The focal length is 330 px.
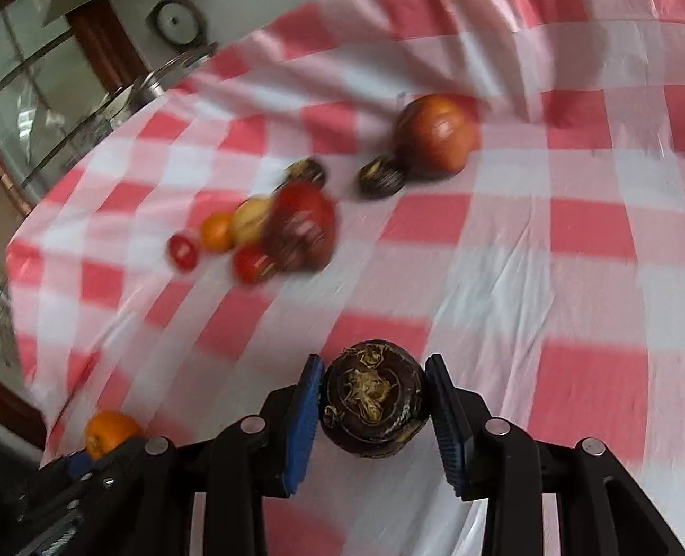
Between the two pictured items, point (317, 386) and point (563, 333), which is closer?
point (317, 386)

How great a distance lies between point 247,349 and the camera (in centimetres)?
20.4

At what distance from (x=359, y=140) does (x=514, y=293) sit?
0.207 meters

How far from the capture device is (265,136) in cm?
33.6

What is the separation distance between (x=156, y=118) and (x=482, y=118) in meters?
0.375

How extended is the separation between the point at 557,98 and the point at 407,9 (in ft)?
0.440

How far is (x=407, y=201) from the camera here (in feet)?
0.786

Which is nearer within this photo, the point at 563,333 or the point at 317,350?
the point at 563,333

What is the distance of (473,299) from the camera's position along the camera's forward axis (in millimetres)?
161

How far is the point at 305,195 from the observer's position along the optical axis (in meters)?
0.204

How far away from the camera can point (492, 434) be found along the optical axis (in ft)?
0.220

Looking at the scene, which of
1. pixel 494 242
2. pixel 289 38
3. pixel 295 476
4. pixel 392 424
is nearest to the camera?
pixel 295 476

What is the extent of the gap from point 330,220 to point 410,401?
0.140 meters

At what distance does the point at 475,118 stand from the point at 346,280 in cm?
17.6

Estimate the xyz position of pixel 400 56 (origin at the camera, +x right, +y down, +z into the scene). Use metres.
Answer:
(0.042, -0.178, 0.216)

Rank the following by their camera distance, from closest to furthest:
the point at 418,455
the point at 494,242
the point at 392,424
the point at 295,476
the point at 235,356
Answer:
the point at 295,476
the point at 392,424
the point at 418,455
the point at 494,242
the point at 235,356

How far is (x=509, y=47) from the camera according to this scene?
16.7cm

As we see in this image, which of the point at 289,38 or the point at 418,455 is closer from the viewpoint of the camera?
the point at 418,455

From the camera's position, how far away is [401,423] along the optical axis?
94 mm

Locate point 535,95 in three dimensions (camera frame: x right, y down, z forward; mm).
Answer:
(146, -145, 192)

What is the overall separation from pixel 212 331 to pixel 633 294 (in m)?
0.274

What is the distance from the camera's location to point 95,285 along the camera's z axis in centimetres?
28.4

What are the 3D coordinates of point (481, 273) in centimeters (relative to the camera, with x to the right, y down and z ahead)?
(7.7, -0.3, 16.9)
